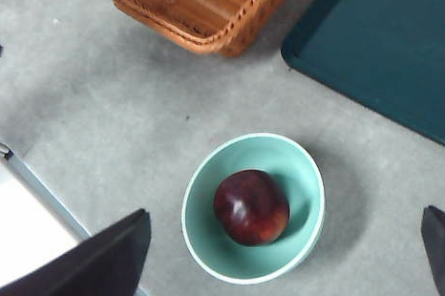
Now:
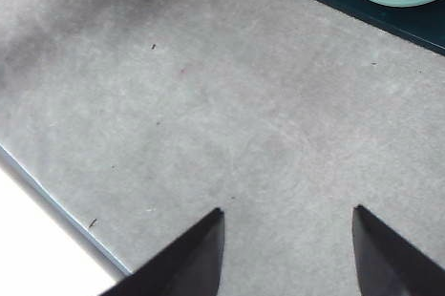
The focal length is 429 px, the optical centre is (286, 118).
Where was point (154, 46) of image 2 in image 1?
[188, 117]
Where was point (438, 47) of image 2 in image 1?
[421, 130]
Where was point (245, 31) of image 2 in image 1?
[264, 108]
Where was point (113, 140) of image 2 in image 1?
[151, 197]
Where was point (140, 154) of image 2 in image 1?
[174, 210]
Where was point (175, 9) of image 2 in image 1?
[206, 86]
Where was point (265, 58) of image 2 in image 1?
[280, 132]
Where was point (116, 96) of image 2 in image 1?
[155, 159]
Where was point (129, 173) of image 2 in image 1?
[164, 226]
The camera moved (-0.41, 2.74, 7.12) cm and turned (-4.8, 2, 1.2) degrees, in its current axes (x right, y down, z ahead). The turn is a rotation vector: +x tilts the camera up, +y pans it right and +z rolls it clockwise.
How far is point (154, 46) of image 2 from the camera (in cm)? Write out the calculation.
Same point in image 1: (188, 117)
Lens distortion: small
With the camera's turn undone = (188, 117) rotated by (4.8, -2, -1.2) degrees = (171, 83)
Parallax in y = 83 - 46 = 37 px
Pixels from centre = 83 - 118 = -35 px
Depth = (focal length * move down - pixels from centre * move ahead) / parallax = (429 * 2.74 - (-35) * 7.12) / 37 = (1175.46 - (-249.2)) / 37 = 1424.66 / 37 = 38.5 cm
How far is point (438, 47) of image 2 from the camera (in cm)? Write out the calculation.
Same point in image 1: (421, 130)
Lens distortion: small
With the camera's turn undone = (421, 130) rotated by (4.8, -2, -1.2) degrees = (405, 91)
Parallax in y = 91 - 47 = 44 px
Pixels from centre = 91 - 118 = -27 px
Depth = (focal length * move down - pixels from centre * move ahead) / parallax = (429 * 2.74 - (-27) * 7.12) / 44 = (1175.46 - (-192.24)) / 44 = 1367.7 / 44 = 31.1 cm
